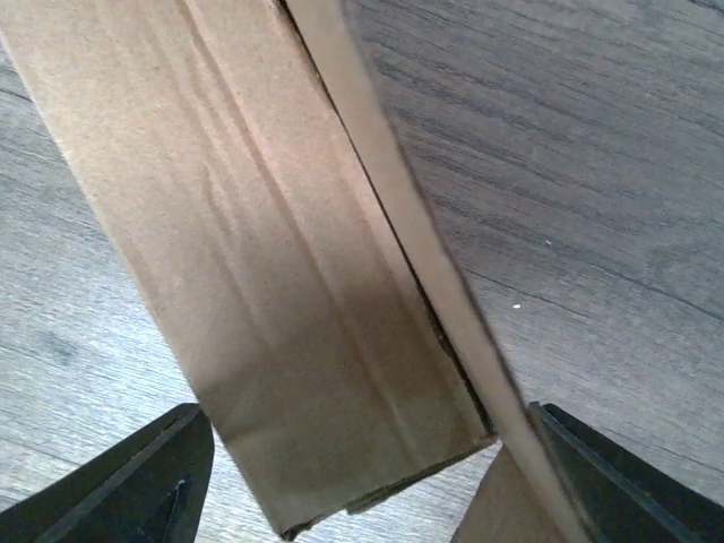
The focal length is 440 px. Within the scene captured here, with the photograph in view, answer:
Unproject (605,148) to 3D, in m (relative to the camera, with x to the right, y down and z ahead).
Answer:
(0.095, -0.048, 0.169)

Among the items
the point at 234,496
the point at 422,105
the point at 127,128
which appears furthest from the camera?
the point at 234,496

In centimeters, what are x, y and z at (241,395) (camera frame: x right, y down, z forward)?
(-2.5, 2.7, 9.5)

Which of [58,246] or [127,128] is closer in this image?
[127,128]

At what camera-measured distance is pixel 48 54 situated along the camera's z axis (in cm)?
9.1

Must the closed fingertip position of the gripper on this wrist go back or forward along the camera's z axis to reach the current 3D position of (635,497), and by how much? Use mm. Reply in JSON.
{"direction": "back", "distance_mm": 33}

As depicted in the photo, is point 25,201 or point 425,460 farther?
point 25,201

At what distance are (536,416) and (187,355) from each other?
7.5 centimetres

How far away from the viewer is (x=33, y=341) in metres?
0.18

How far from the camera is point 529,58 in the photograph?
16.5 centimetres

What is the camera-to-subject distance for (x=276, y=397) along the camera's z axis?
0.09 metres

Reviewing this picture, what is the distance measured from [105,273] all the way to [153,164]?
10.6 centimetres

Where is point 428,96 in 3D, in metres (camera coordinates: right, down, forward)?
(0.026, -0.067, 0.167)

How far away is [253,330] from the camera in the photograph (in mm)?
95

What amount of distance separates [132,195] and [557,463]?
10.1cm

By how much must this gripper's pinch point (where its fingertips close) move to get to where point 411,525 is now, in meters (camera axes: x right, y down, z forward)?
(0.021, 0.075, 0.094)

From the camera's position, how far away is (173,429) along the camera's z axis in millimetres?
82

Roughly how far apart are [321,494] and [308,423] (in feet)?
0.05

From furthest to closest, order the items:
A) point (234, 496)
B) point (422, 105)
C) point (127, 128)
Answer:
point (234, 496) → point (422, 105) → point (127, 128)

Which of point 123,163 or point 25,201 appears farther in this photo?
point 25,201

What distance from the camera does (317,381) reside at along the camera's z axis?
9.5cm

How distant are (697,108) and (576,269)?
7.6 cm

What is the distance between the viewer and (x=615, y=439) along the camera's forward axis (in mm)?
184

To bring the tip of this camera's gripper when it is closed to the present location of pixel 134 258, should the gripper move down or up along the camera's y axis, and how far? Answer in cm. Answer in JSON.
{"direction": "up", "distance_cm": 3.7}

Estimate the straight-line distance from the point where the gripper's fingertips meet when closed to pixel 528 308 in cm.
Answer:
10.8

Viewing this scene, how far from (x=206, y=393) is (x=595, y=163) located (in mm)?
161

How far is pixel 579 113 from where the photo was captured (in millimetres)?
168
